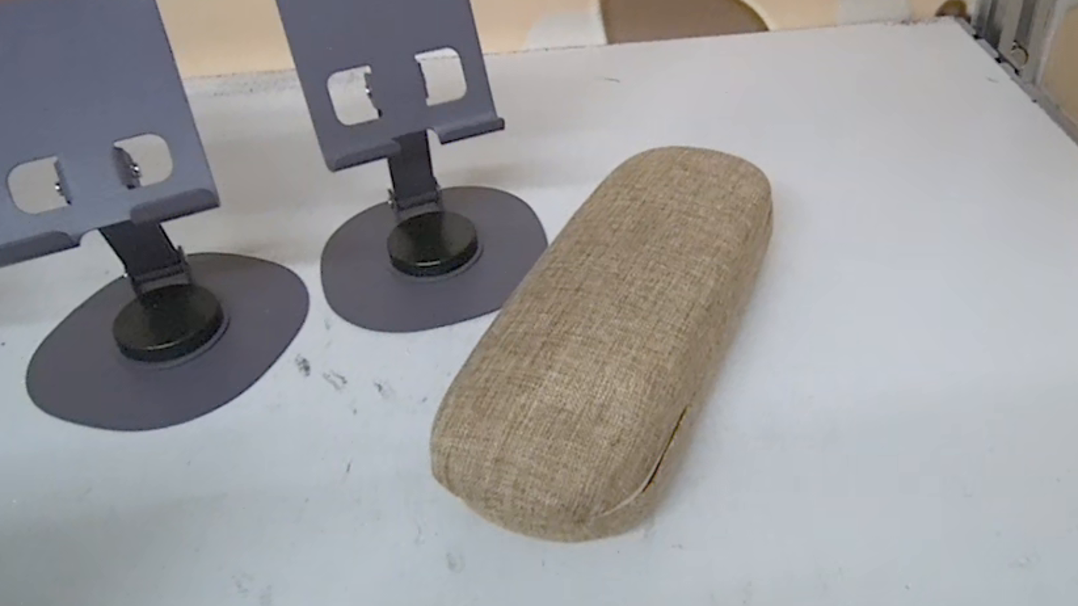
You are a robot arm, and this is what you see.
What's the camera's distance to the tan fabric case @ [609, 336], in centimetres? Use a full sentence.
Measured from the camera, the tan fabric case @ [609, 336] is 24.5 centimetres away.
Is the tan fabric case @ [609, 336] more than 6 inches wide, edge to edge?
no
